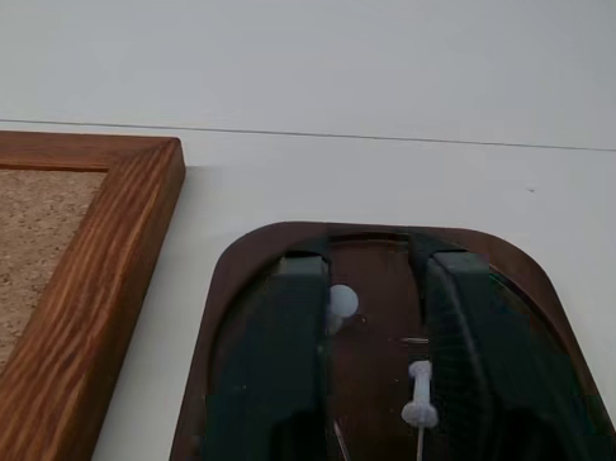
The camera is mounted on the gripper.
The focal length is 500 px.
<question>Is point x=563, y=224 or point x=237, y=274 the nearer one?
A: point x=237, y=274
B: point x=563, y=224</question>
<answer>A</answer>
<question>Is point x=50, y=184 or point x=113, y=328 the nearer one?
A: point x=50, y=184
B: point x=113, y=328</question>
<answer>B</answer>
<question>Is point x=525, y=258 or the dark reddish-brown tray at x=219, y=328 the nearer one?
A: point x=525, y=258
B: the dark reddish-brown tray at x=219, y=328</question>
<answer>B</answer>
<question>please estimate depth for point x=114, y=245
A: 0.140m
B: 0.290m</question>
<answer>A</answer>
